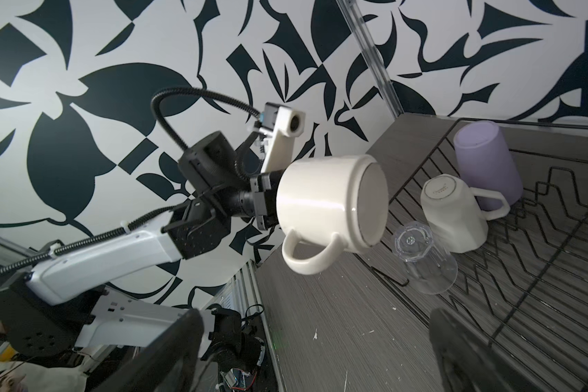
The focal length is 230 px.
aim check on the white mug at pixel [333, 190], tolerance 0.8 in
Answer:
Yes.
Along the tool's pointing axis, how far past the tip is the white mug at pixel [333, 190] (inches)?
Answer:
Approx. 4 in.
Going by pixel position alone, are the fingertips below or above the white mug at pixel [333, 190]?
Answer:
Below.
